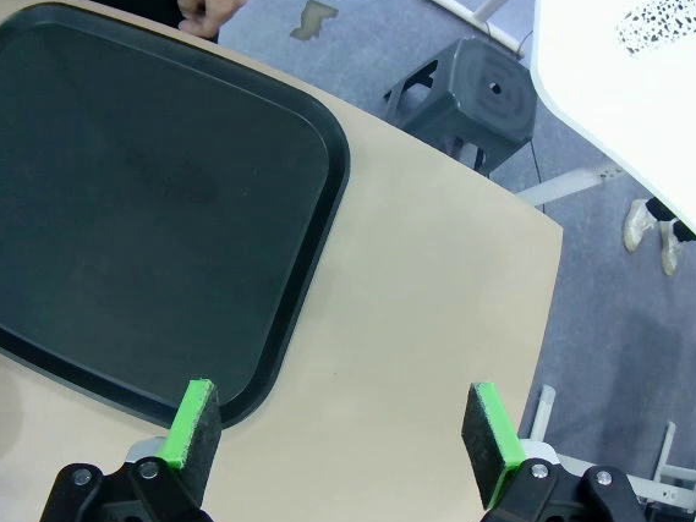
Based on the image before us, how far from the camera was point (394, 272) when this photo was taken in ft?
1.168

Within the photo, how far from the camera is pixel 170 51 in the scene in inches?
12.22

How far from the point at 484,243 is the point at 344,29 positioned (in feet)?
3.801

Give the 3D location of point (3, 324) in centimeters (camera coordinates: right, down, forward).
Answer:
(-25.0, 4.4, 24.9)

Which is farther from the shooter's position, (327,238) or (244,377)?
(327,238)

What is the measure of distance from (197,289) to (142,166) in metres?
0.100

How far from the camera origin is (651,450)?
5.125ft

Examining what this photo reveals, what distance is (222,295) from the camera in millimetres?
306

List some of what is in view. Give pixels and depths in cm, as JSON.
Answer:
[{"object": "bench", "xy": [422, 290], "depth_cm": 36.3}]

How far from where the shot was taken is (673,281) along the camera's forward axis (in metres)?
1.733

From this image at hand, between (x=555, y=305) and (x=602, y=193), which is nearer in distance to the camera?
(x=555, y=305)

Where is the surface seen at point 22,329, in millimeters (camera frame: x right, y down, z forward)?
(-233, 47, 254)

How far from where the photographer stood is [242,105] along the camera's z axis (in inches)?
12.92

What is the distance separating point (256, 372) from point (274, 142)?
0.174 meters

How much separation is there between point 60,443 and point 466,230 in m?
0.376

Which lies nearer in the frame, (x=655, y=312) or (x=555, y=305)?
(x=555, y=305)

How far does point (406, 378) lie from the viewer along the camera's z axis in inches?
13.68

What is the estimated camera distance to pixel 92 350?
0.271 metres
